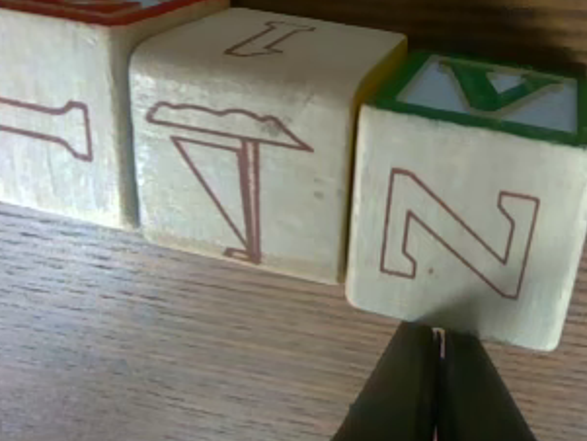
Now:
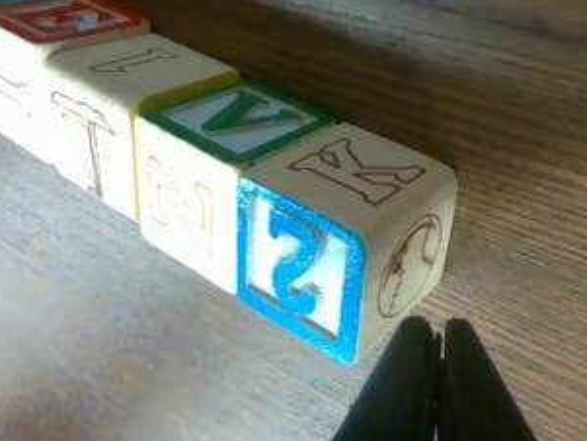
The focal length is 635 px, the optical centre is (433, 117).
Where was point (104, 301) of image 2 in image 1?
[93, 425]
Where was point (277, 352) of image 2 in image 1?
hidden
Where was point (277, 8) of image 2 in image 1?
out of view
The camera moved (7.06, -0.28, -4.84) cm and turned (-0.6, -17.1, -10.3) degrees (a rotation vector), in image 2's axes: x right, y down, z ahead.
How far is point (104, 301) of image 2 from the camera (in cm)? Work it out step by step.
Same point in image 1: (93, 425)
Lens distortion: small
Without the rotation = (93, 425) rotated by (0.6, 17.1, 10.3) degrees = (267, 341)
Shift in x = 267 - 104 = 163 px
Pixels from centre = 267 - 433 = -166 px
Depth = (focal length · move right - pixels from centre · move ahead) / shift = (635 · 7.06 - (-166) · (-4.84)) / 163 = (4483.1 - 803.44) / 163 = 3679.66 / 163 = 22.6 cm
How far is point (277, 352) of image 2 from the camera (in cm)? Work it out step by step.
Same point in image 1: hidden, so can't triangulate
Estimated depth ≈ 17.8 cm
